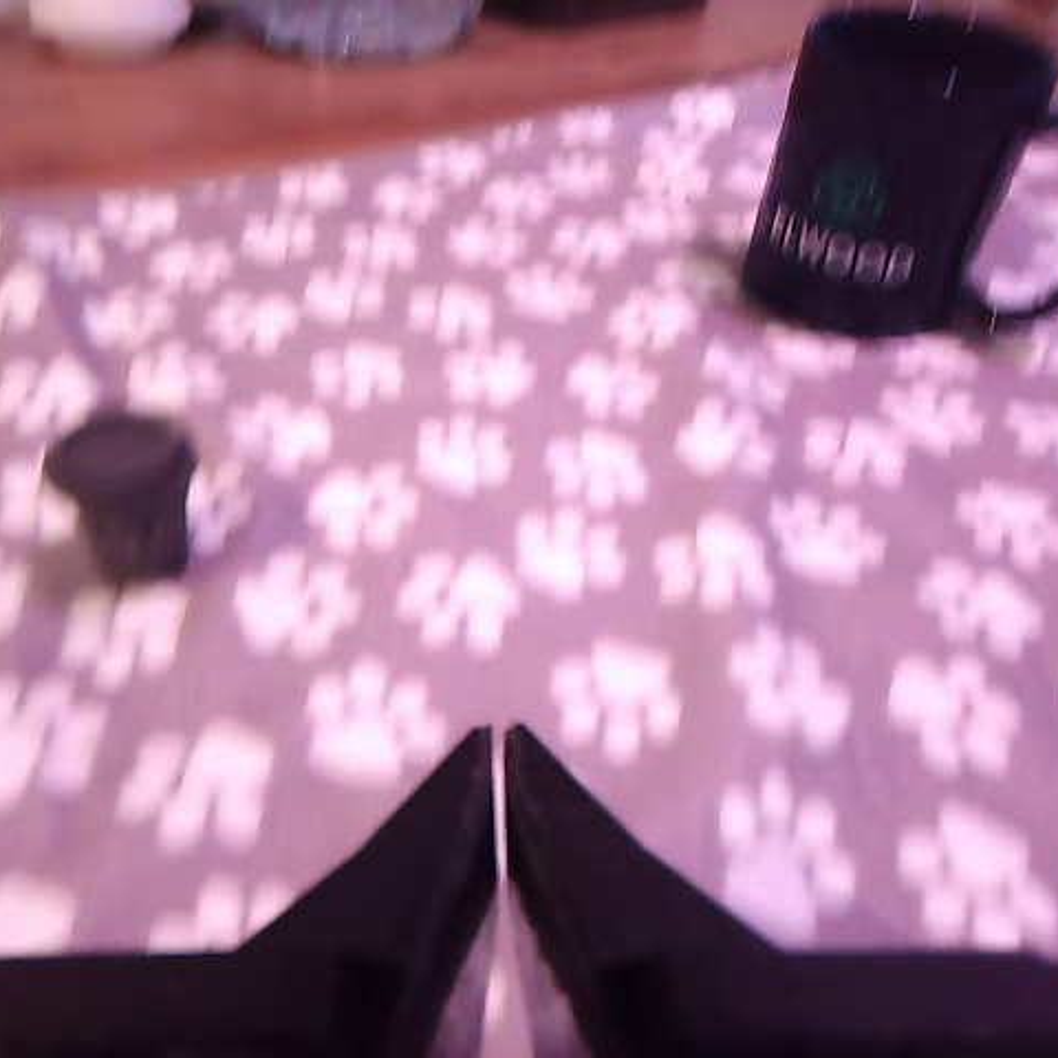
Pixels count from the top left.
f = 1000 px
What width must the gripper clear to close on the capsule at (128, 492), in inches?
1.2 inches or so.

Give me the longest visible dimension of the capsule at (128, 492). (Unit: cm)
around 4.5 centimeters

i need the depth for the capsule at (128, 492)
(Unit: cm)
It's about 23.2 centimeters away.

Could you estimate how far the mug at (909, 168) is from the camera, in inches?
The mug at (909, 168) sits about 12.7 inches away.

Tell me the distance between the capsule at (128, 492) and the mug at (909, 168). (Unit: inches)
I'd say 10.3 inches.

